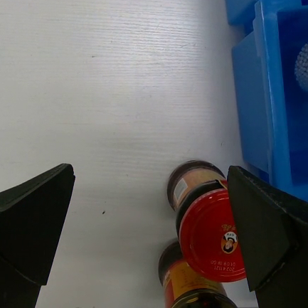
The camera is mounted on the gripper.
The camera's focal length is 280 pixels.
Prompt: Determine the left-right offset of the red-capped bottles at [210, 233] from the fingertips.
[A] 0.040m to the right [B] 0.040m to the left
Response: [A] 0.040m to the right

